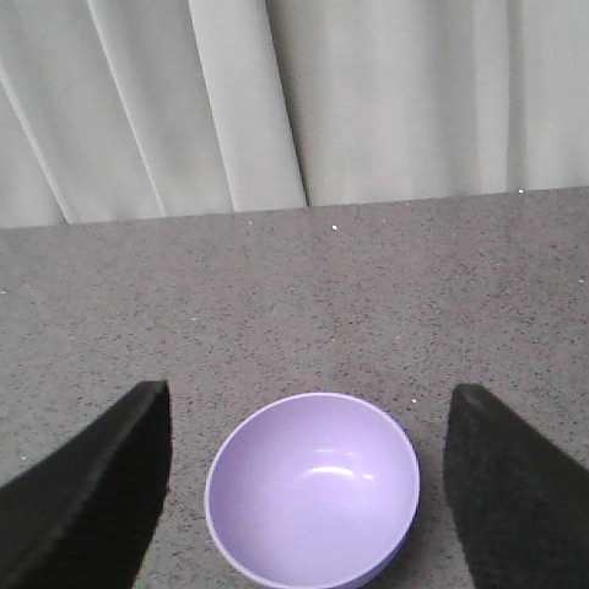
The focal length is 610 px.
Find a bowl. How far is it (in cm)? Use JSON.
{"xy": [311, 497], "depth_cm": 41.7}
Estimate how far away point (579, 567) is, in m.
0.07
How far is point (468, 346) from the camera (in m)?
0.53
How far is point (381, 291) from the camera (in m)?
0.60
